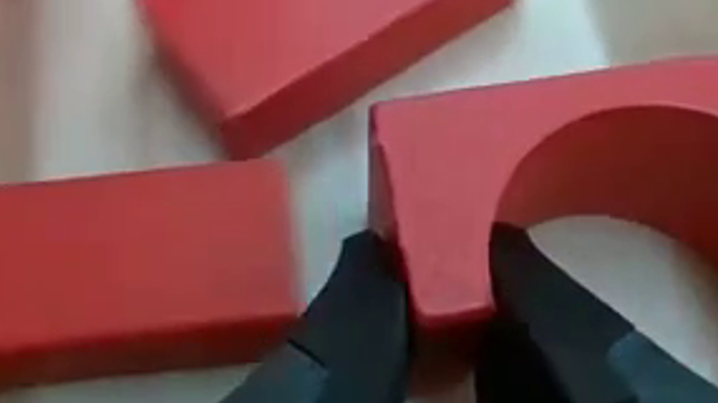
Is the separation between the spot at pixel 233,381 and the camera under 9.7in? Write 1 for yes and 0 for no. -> 1
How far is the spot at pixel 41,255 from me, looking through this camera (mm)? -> 94mm
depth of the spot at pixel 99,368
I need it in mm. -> 98mm
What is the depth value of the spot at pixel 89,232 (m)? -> 0.095m
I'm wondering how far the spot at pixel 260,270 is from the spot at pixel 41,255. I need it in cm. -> 2.5cm
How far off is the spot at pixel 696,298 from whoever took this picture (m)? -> 0.110m
